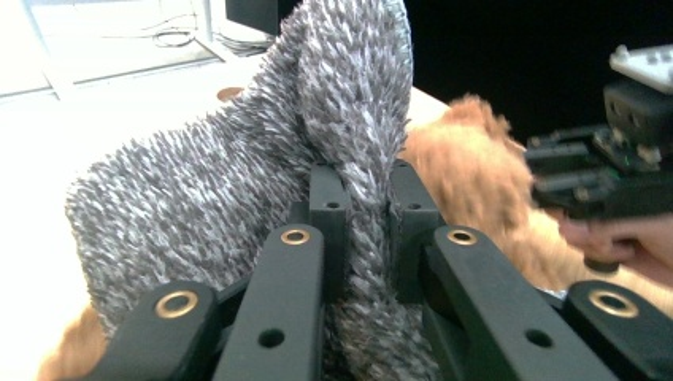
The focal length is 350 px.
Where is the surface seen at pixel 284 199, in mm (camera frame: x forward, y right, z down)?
(116, -17, 3)

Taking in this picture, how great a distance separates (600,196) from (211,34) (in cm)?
218.1

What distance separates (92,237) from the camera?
0.105 metres

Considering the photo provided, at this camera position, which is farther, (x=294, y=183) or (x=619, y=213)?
(x=619, y=213)

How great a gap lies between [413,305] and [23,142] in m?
0.402

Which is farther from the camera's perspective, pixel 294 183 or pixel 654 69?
pixel 654 69

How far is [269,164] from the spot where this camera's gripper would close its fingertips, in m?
0.031

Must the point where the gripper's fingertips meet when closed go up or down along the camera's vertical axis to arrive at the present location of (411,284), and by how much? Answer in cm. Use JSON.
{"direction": "down", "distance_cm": 2.9}

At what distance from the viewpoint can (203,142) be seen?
4.92 inches

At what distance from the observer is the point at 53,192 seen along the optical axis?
28.9 cm

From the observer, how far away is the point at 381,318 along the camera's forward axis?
0.287 ft

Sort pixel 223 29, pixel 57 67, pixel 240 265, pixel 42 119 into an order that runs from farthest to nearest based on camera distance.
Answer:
pixel 223 29 → pixel 57 67 → pixel 42 119 → pixel 240 265

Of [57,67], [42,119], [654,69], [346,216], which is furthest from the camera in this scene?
[57,67]

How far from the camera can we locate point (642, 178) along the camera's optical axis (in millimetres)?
208

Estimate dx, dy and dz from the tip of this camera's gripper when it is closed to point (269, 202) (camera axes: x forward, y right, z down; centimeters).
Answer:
(0.8, -2.7, 0.9)

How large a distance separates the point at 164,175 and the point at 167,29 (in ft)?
7.430

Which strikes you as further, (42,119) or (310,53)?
(42,119)

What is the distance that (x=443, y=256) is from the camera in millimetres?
70

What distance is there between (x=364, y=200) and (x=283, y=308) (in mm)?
43

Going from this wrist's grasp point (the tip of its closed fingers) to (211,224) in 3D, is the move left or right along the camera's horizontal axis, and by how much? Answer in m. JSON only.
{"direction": "left", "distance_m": 0.045}

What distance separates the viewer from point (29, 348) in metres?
0.206

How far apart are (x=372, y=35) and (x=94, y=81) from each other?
6.226ft

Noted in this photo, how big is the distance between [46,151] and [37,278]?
0.145m

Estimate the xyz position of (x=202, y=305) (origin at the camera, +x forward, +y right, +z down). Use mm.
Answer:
(60, -24, 20)

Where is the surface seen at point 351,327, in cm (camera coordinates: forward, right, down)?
(8.9, 0.4, 3.5)

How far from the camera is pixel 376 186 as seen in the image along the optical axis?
0.096 m

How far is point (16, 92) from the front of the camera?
138.7cm
